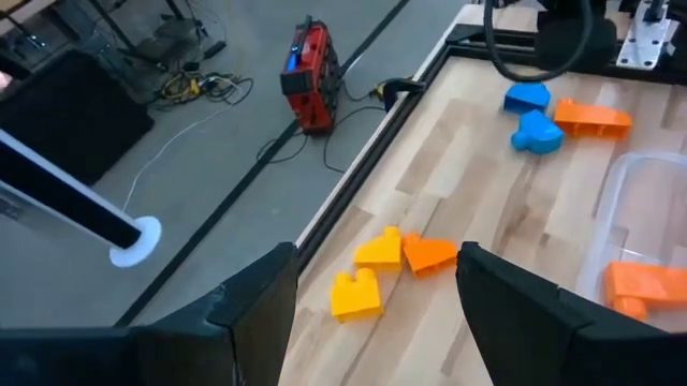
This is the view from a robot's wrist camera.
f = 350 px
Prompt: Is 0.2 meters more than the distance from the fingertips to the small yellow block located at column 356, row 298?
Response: no

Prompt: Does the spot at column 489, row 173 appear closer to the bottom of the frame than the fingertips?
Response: no

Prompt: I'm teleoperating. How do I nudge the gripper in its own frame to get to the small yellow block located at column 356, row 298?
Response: 0.002 meters to the right, 0.219 meters down, 0.276 meters forward

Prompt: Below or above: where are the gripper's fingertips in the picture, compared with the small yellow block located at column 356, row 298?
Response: above

